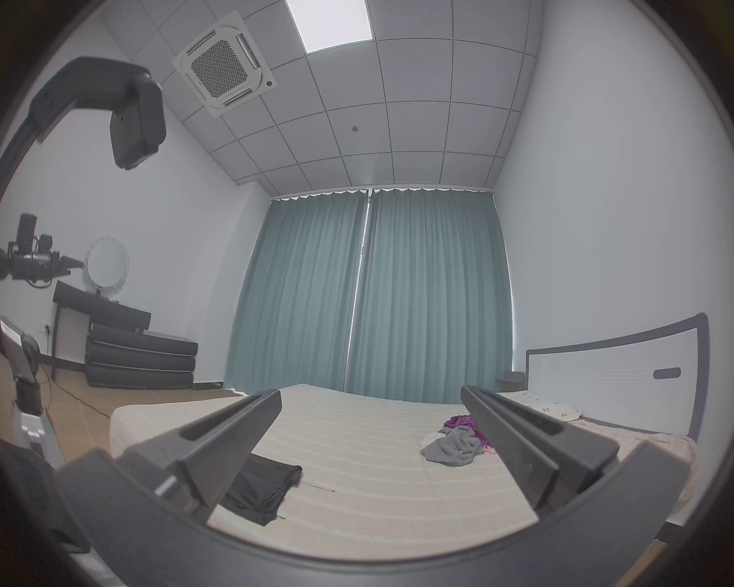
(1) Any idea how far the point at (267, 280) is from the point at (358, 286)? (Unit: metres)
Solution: 1.262
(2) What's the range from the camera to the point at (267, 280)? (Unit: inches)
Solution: 96.7
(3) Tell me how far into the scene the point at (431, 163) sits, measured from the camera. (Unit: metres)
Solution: 2.061
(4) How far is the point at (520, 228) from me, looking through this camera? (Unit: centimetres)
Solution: 161.4
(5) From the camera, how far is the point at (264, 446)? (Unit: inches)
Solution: 20.4
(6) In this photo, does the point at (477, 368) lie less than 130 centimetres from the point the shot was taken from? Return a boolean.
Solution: false
